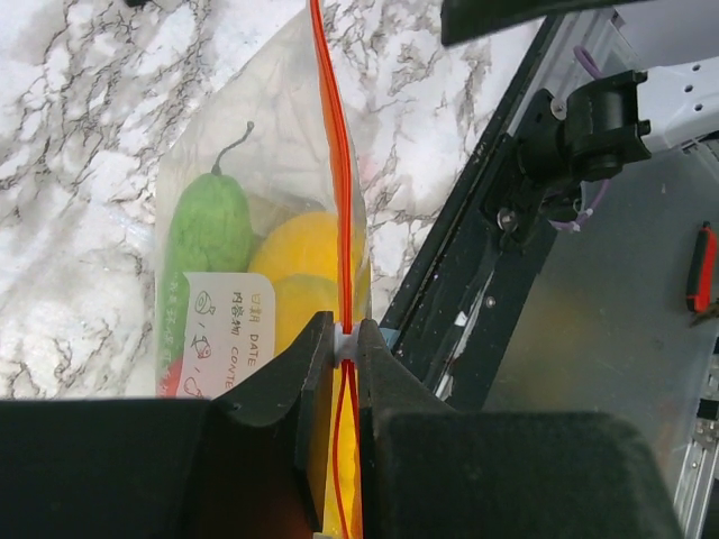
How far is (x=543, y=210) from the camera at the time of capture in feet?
1.747

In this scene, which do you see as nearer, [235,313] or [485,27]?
[485,27]

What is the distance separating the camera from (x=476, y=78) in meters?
0.509

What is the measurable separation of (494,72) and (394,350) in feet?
1.155

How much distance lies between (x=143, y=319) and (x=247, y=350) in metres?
0.197

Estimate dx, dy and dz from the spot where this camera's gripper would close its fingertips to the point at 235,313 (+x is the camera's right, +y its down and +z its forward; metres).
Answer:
(-0.047, -0.002, 0.035)

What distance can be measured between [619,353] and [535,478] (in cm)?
65.2

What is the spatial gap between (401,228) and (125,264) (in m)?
0.250

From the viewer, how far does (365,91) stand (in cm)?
43.8

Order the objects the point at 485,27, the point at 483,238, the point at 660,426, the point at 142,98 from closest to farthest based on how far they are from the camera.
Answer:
the point at 485,27
the point at 142,98
the point at 483,238
the point at 660,426

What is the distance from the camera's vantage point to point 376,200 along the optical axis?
435mm

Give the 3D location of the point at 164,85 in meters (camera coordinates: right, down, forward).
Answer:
(-0.160, -0.153, 0.353)

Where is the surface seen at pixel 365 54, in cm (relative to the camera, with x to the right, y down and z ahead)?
(0.3, -22.3, 44.2)

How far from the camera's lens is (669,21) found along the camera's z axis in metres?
0.609

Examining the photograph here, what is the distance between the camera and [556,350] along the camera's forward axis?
0.530 meters

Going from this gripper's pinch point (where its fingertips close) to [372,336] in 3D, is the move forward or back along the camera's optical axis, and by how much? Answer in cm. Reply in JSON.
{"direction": "back", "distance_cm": 2.6}

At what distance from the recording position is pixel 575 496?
3.0cm

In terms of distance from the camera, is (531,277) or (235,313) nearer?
(235,313)

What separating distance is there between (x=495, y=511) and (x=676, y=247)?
792 millimetres

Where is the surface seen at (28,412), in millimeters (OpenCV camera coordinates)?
(-26, 11, 33)

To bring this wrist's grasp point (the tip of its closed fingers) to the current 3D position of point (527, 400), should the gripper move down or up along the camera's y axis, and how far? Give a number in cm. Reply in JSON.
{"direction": "down", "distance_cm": 12.5}

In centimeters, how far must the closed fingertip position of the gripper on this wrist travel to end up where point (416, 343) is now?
30.6

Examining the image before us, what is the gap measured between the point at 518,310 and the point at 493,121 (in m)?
0.222

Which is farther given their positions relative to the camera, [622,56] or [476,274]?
[622,56]

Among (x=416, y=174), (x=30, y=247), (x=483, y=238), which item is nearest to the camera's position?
(x=30, y=247)

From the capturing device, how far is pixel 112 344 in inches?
12.69

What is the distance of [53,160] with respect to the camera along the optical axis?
31.4 cm
